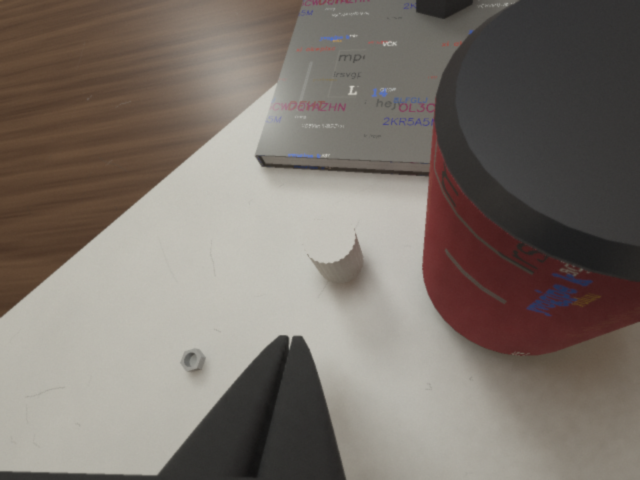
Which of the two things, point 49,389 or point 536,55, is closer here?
point 536,55

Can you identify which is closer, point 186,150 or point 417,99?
point 417,99

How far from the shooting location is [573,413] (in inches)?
5.63

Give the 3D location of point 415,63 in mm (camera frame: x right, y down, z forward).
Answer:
(54, -99, 212)

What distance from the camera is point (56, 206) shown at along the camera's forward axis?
0.815 ft

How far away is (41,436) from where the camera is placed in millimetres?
186

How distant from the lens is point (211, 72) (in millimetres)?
267

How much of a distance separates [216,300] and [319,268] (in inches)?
2.45

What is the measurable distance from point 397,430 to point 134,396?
12.6 centimetres

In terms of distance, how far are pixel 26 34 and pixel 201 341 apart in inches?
13.90

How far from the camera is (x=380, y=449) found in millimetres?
152

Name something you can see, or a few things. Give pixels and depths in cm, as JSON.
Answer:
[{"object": "can", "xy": [538, 178], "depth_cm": 6.8}, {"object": "nut", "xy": [187, 357], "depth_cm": 18.3}, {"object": "book", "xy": [363, 86], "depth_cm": 21.3}]

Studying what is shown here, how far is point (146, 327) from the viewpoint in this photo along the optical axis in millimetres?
197

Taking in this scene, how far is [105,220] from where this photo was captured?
234 mm

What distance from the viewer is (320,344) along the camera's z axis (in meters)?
0.174

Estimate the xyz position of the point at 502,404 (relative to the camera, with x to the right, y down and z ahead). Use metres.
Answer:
(0.073, 0.065, 0.149)

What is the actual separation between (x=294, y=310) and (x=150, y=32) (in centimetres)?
26.4

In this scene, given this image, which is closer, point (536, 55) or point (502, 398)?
point (536, 55)
